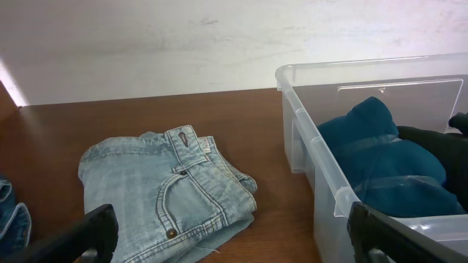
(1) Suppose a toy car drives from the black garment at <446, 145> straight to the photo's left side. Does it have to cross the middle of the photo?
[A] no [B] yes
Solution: B
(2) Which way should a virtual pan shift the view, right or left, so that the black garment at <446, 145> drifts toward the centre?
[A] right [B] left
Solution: A
